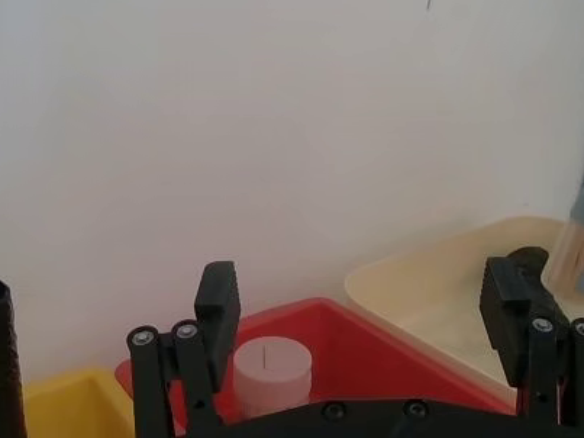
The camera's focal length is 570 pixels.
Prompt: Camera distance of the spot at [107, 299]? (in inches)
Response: 15.9 inches.

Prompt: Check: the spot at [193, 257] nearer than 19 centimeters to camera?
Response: No.

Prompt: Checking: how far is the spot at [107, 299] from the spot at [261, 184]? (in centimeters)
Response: 15.0 centimeters.

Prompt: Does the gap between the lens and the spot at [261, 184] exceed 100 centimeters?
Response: No.

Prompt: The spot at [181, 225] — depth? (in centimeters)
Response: 43.3 centimeters.

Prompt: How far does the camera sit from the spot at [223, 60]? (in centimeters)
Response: 42.2 centimeters.

